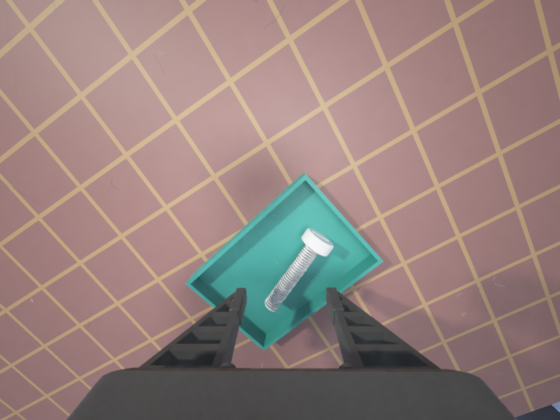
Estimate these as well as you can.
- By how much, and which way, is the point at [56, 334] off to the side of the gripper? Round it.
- 0.18 m left
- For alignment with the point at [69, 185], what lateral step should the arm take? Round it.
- 0.14 m left
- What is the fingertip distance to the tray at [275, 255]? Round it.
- 0.03 m
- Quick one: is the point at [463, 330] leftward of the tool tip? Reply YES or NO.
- NO
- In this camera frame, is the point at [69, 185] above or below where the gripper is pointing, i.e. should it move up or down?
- up
